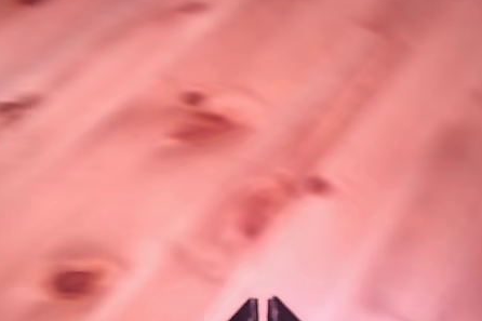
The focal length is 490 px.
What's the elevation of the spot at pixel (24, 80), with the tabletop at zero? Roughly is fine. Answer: 0 millimetres
